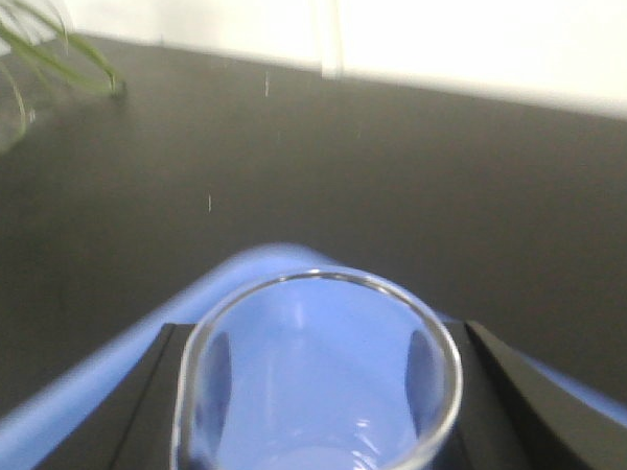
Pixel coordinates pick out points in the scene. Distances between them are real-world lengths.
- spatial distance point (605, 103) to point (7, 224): 54.7 cm
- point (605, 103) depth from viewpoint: 45.5 cm
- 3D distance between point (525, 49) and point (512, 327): 30.0 cm
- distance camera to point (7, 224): 47.6 cm
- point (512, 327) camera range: 30.7 cm
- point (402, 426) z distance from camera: 11.3 cm
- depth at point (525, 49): 48.2 cm
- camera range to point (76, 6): 103.7 cm
